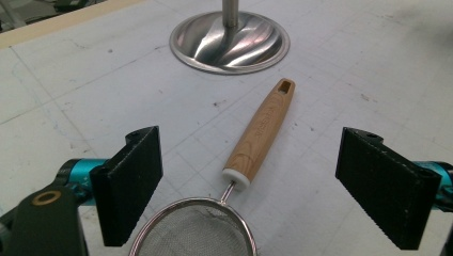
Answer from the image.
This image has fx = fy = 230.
Which of the two, the thin metal stem at [230, 13] or the small strainer, is further from the camera? Answer in a sentence. In this photo, of the thin metal stem at [230, 13] and the small strainer, the more distant one is the thin metal stem.
What is the distance between the camera and the handle at [247, 157]? A rough figure will do. Answer in a sentence. From the viewpoint of this photo, the handle at [247, 157] is 6 in away.
Check whether the width of the handle at [247, 157] is under 0.4 in. No
